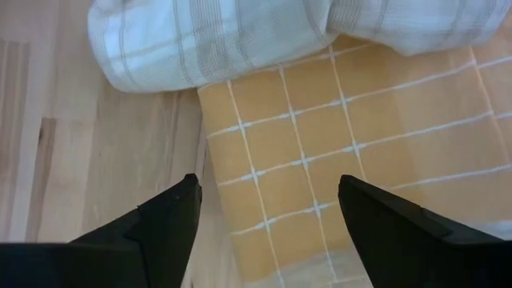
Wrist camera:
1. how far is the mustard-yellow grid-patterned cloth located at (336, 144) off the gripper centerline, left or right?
Around 43mm right.
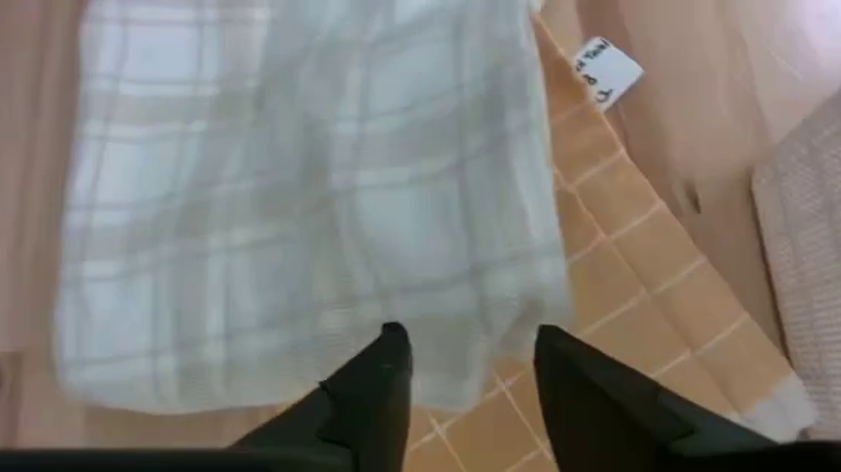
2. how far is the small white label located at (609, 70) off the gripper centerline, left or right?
Around 84mm right.
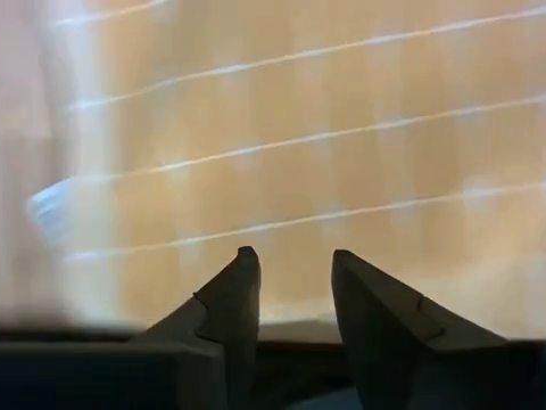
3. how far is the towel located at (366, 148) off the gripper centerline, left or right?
Around 33mm right.
